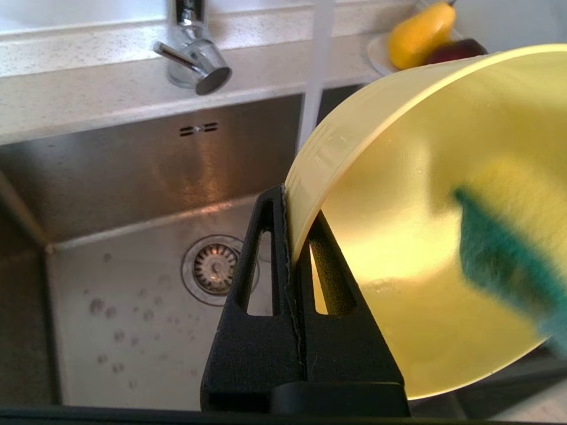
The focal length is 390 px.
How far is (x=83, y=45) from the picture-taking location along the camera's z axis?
0.415m

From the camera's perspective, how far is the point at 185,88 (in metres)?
0.438

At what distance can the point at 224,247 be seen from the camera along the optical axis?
566mm

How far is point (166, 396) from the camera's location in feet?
1.484

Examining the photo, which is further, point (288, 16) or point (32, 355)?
point (288, 16)

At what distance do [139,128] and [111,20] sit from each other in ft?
0.416

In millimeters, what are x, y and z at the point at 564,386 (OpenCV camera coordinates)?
(239, 149, 347)

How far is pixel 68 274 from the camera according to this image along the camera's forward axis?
0.494m

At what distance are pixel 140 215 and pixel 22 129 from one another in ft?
0.652

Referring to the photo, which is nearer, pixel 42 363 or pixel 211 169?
pixel 42 363

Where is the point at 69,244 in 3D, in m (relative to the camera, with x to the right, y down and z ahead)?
(-0.301, 0.045, 0.512)

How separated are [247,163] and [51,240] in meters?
0.292

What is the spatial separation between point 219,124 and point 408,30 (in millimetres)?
275

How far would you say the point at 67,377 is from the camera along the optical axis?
434 millimetres

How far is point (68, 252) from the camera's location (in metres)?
0.508

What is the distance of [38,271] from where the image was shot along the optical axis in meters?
0.461

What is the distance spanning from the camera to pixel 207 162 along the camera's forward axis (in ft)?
1.680

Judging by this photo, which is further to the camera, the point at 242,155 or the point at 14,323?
the point at 242,155

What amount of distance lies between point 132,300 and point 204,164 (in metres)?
0.207

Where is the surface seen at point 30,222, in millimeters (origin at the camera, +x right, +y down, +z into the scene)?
(-321, 13, 456)

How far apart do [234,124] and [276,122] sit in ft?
0.196
